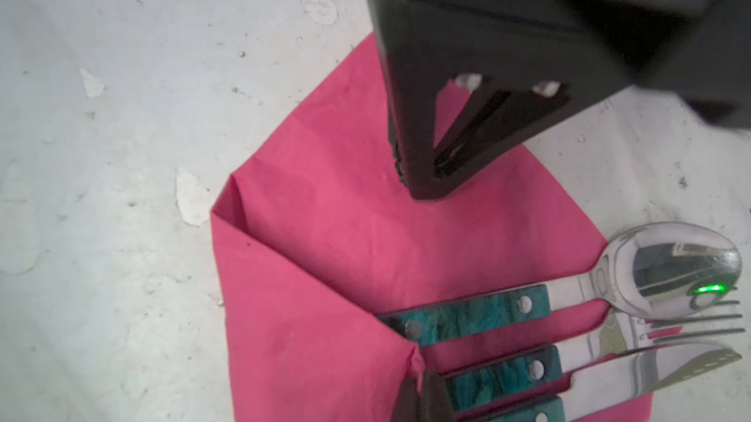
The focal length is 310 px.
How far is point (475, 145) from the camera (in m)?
0.102
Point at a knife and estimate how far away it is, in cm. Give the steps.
Location: (614, 382)
Opposite edges: (588, 367), (604, 408)
Apparent span = sqrt((604 - 588)^2 + (408 - 367)^2) = 44 px
Actual span ≈ 1.9 cm
Depth = focal length * actual span / apparent span = 310 * 1.9 / 44 = 13.4 cm
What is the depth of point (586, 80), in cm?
6.9
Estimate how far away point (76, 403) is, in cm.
9.1
